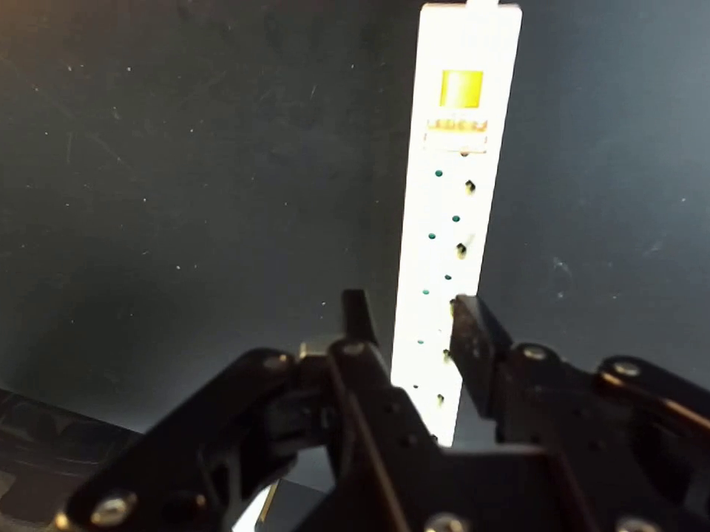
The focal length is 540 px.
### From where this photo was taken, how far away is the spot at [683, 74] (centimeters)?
The camera is 30.8 cm from the spot at [683, 74].

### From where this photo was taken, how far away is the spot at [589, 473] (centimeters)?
The camera is 8.3 cm from the spot at [589, 473].

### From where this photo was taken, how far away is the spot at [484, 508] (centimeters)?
The camera is 8.1 cm from the spot at [484, 508].

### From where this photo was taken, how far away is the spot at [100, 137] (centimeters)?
The camera is 38.5 cm from the spot at [100, 137].

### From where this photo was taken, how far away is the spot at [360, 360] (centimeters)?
The camera is 12.3 cm from the spot at [360, 360].

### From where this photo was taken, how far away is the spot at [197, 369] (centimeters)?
The camera is 48.4 cm from the spot at [197, 369].

